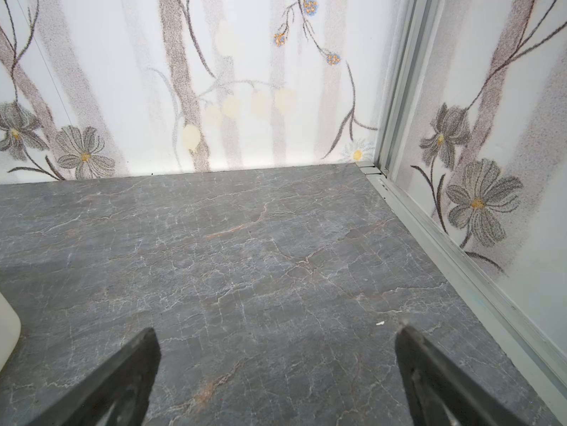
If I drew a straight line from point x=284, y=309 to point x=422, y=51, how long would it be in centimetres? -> About 43.3 centimeters.
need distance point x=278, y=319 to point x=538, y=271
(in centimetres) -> About 27.6 centimeters.
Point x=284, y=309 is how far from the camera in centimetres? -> About 23.1 centimeters.
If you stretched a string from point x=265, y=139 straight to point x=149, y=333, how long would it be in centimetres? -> About 42.1 centimeters.
